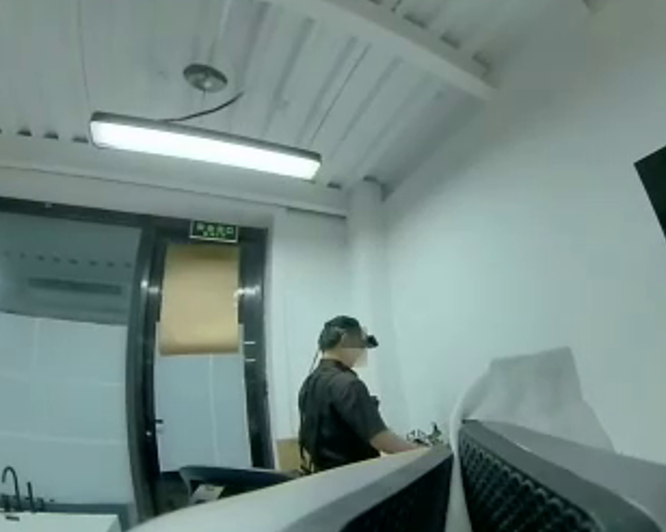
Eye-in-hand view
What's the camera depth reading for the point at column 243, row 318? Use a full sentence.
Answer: The camera is separated from the point at column 243, row 318 by 2.65 m.
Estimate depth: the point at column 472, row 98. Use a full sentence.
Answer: The point at column 472, row 98 sits 1.75 m from the camera.
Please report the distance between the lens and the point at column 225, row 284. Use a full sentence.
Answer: Seen from the camera, the point at column 225, row 284 lies at a depth of 2.70 m.
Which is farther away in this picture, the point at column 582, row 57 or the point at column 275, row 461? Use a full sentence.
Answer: Depth comparison of the point at column 582, row 57 and the point at column 275, row 461: the farther is the point at column 275, row 461.
